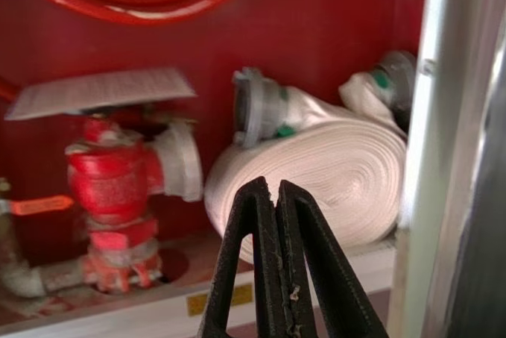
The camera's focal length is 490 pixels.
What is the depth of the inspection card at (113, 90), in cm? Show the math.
Actual span ≈ 19.8 cm
Edges: (9, 106), (187, 79)
Span in pixels = sqrt((187 - 9)^2 + (106 - 79)^2) = 180 px
Distance = focal length * actual span / span in pixels = 490 * 19.8 / 180 = 53.9 cm
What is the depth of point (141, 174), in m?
0.60
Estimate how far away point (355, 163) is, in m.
0.66
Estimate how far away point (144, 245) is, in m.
0.66
